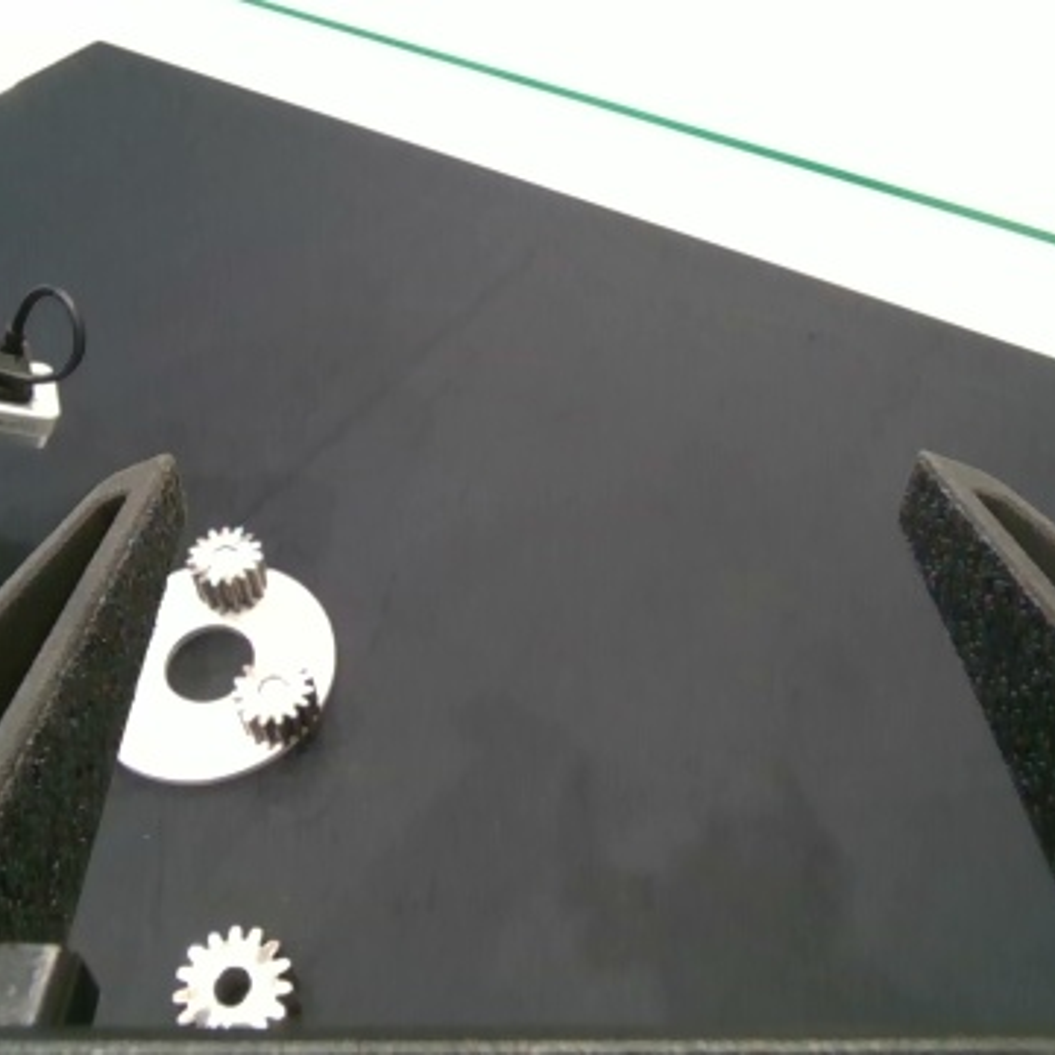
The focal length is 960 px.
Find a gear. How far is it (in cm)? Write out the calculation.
Location: (238, 977)
Opposite edges: (177, 977), (291, 977)
Size in pixels = 291 - 177 = 114 px
True size ~ 5.0 cm
Depth = focal length * true size / size in pixels = 960 * 5.0 / 114 = 42.1 cm
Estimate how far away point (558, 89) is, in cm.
96.2
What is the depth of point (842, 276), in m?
0.755
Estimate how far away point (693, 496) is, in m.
0.605
